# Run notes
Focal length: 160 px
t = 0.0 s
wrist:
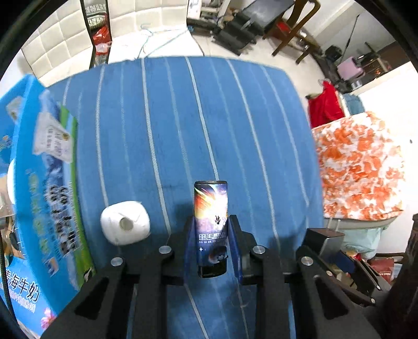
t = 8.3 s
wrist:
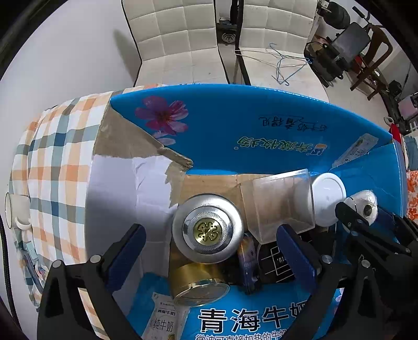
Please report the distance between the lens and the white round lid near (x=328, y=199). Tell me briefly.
The white round lid near (x=328, y=199) sits about 155 millimetres away.
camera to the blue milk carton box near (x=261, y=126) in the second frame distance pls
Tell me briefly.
Its depth is about 134 millimetres.
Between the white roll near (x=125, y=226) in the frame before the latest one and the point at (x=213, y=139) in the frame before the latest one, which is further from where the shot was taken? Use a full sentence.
The farther one is the point at (x=213, y=139) in the frame before the latest one.
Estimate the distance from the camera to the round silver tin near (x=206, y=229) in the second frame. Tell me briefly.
It's 141 millimetres away.
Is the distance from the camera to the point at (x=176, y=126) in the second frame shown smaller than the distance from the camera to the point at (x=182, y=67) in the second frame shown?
Yes
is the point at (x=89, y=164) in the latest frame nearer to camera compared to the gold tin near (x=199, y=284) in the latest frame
No
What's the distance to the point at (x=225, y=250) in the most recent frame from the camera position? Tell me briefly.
141 millimetres or so.
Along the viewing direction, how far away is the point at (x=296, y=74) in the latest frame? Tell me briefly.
That's 582 millimetres.
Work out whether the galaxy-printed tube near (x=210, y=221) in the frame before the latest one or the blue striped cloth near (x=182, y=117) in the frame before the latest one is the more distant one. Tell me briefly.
The blue striped cloth, by depth.
